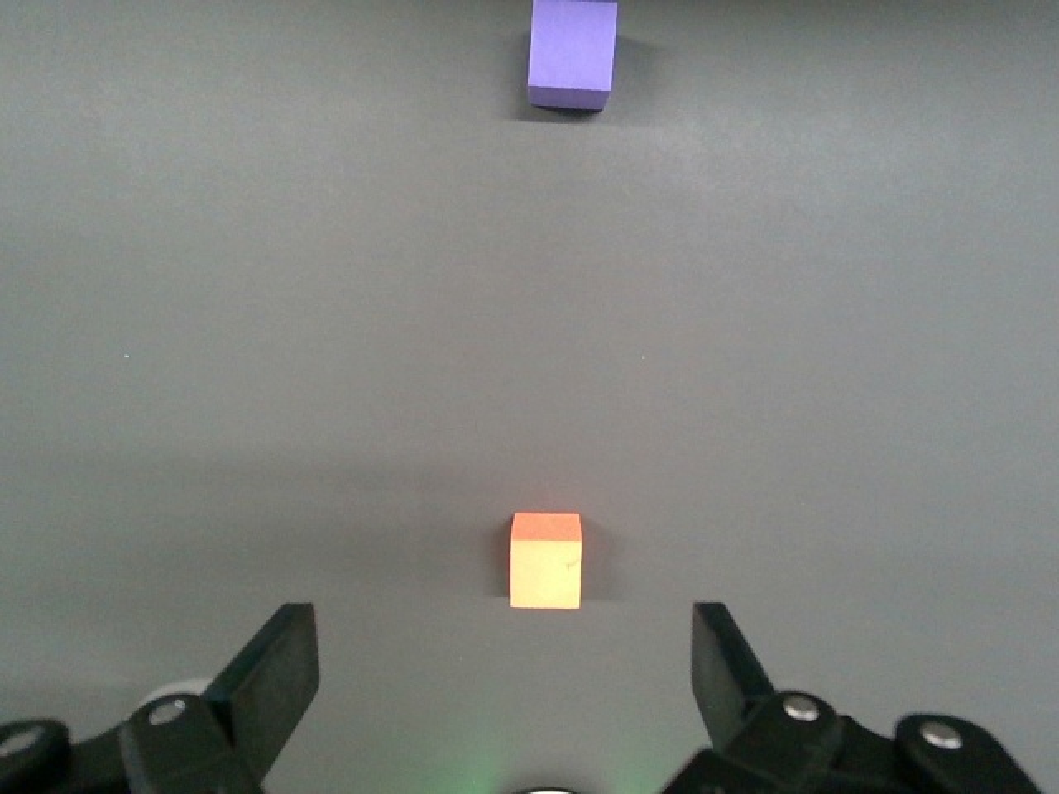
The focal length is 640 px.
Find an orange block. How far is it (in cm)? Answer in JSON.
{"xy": [546, 538], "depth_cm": 54.1}
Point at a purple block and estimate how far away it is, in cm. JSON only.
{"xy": [575, 32], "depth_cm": 45.8}
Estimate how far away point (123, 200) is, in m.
0.548
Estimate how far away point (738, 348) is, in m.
0.556
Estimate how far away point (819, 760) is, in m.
0.098
